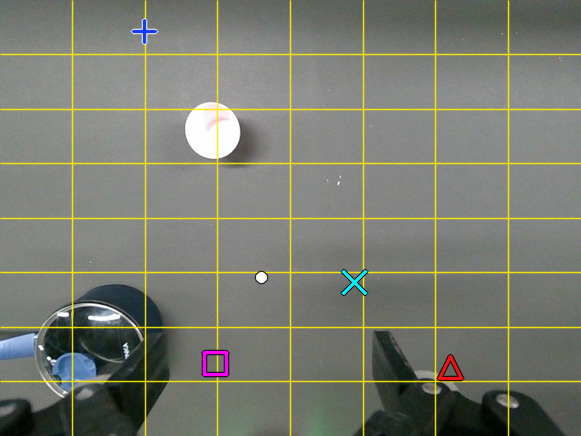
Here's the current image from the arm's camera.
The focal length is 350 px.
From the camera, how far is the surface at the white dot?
Around 0.620 metres.
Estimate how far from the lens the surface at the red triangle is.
The surface at the red triangle sits about 0.663 metres away.
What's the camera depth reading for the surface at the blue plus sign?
The depth is 0.537 metres.
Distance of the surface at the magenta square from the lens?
Around 0.652 metres.
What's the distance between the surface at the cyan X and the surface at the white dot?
roughly 0.164 metres
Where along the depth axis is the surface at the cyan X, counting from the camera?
Maybe 0.625 metres.
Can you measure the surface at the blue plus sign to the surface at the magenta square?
Best guess: 0.572 metres.
